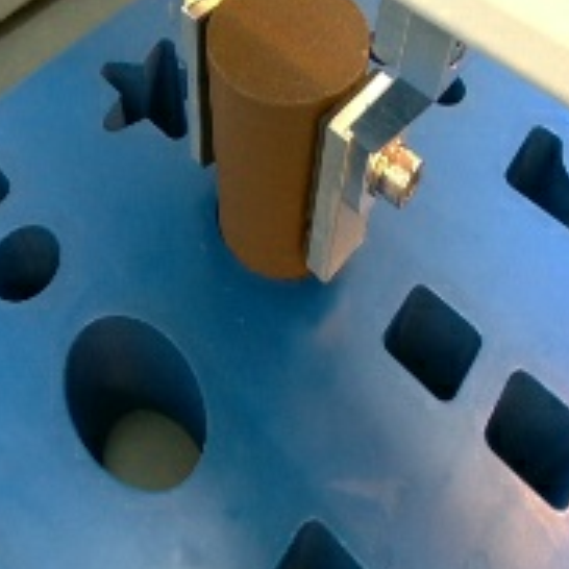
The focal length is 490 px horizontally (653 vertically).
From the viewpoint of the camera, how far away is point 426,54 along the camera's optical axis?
0.342ft

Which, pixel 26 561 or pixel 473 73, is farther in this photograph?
pixel 473 73

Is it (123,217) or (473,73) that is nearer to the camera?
(123,217)

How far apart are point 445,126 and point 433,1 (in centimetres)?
11.7

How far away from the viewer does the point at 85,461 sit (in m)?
0.124

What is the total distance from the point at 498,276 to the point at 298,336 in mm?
65

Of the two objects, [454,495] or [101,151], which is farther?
[101,151]

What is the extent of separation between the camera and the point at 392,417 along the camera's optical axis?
135mm

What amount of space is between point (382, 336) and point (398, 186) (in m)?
0.043

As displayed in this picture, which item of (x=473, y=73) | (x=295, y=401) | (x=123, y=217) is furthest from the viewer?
(x=473, y=73)

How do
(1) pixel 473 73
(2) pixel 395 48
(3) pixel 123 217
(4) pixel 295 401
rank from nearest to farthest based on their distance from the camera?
(2) pixel 395 48
(4) pixel 295 401
(3) pixel 123 217
(1) pixel 473 73

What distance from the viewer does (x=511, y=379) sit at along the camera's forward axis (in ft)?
0.475

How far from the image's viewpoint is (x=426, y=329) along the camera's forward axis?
0.532 ft

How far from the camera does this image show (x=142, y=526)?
4.66 inches

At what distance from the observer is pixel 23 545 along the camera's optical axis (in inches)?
4.51

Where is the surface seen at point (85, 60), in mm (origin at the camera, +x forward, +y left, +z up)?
(192, 80, 68)

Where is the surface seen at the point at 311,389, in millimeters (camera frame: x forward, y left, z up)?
(138, -7, -22)

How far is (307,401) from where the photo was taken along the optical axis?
0.447ft

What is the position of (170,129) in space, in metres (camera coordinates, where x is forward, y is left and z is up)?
(0.222, 0.053, 0.054)

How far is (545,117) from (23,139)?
19.6cm

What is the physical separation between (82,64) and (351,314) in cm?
13.2

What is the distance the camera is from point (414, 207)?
168 mm

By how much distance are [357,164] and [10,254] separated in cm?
11.7
